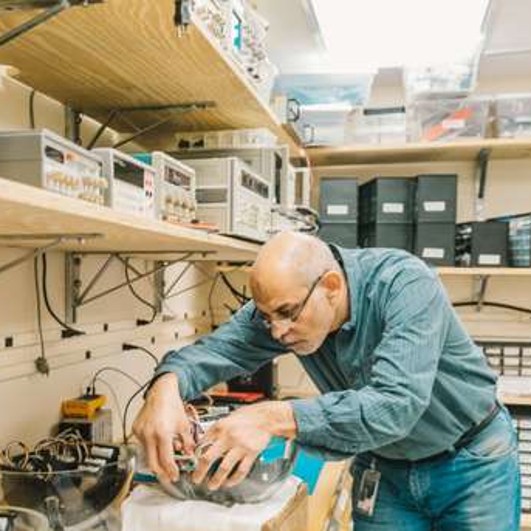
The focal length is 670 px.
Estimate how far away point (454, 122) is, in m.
2.99
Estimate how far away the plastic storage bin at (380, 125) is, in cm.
310.2
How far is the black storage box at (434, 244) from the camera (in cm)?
293.6
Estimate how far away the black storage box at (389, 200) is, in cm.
296.5
